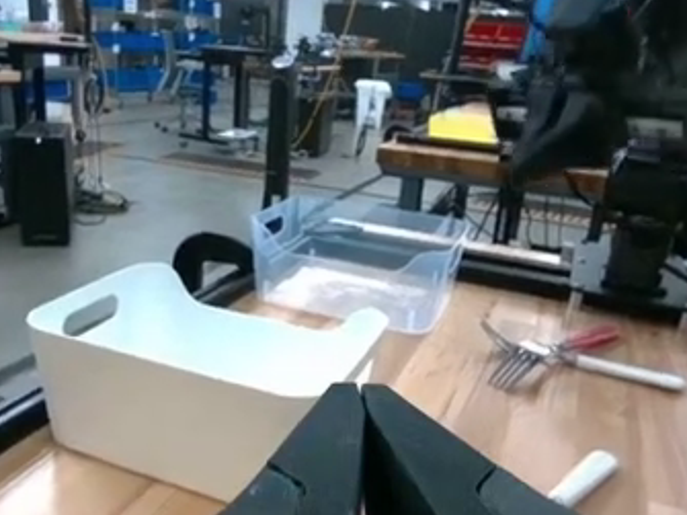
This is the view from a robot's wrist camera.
Along the approach direction, how far must the gripper still advance to reach the white handle located at <597, 466>?
A. 13.4 centimetres B. 26.1 centimetres C. 6.8 centimetres D. 51.0 centimetres
Answer:
B.
Find the left/right offset of the white handle located at <597, 466> relative to the tips of the gripper.
A. 17.5 centimetres to the right B. 17.5 centimetres to the left
Answer:
A.
As seen by the hand camera, should the hand move up or down to line up on the white handle located at <597, 466>?
A. down B. up
Answer:
A.
